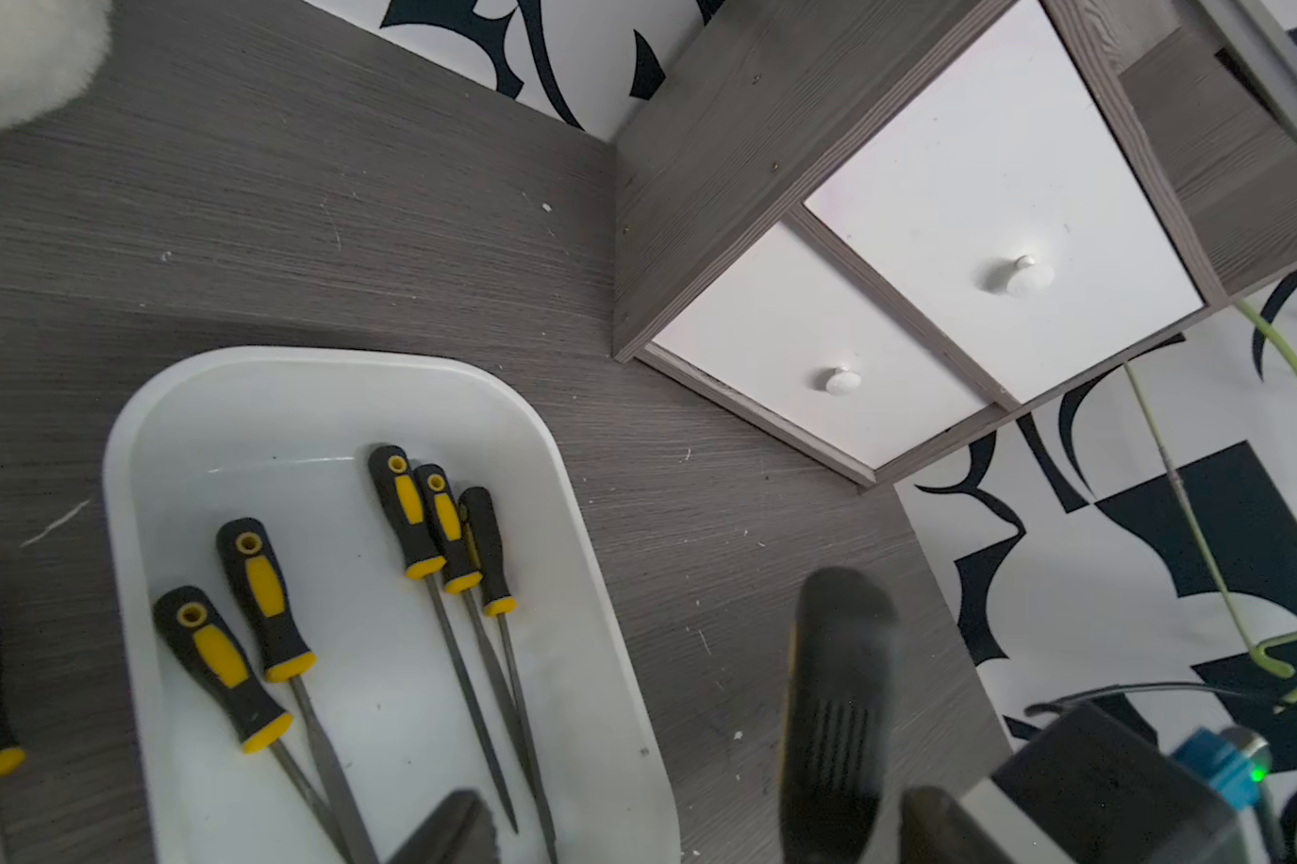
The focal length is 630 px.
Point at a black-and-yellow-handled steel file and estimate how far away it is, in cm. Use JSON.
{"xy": [831, 758], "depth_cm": 9.0}
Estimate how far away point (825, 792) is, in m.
0.090
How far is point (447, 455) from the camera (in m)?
0.319
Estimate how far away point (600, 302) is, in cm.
49.2
